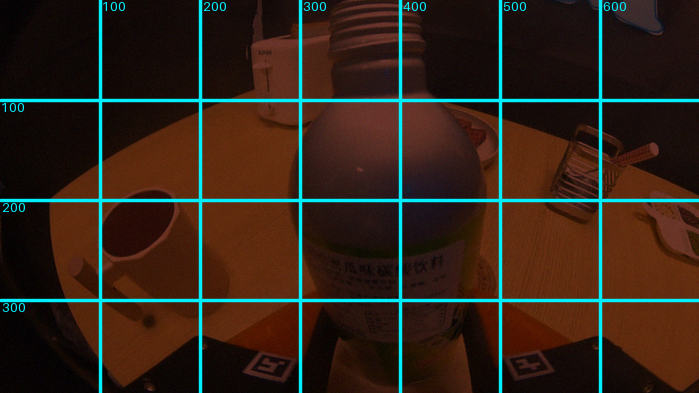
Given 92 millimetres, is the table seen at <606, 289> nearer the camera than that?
Nope
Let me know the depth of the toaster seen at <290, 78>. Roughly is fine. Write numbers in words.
Four hundred twenty-three millimetres
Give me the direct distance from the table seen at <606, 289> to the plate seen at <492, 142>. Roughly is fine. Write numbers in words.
Two hundred seventy-eight millimetres
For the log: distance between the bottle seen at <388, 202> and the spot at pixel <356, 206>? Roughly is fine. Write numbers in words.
Eight millimetres
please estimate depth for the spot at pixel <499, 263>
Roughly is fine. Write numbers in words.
Two hundred twenty-seven millimetres
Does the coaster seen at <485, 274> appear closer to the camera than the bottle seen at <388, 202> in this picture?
Nope
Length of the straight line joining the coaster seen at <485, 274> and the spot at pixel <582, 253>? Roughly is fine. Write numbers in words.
One hundred thirty-one millimetres
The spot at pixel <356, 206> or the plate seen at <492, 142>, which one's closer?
The spot at pixel <356, 206>
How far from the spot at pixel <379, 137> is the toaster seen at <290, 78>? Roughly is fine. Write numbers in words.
Four hundred twenty-one millimetres
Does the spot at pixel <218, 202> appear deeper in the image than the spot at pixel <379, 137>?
Yep
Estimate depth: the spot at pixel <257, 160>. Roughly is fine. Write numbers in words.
Four hundred sixteen millimetres
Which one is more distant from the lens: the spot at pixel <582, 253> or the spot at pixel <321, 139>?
The spot at pixel <582, 253>
